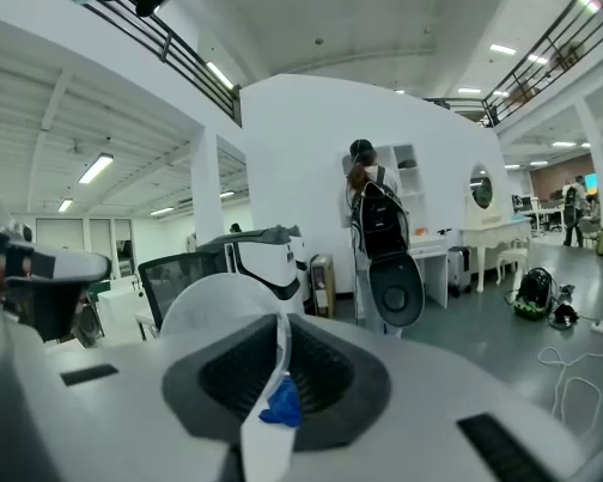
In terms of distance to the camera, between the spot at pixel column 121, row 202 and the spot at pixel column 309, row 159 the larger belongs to the spot at pixel column 121, row 202.
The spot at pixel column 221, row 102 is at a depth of 2.21 metres.
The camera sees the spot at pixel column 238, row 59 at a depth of 2.69 metres.
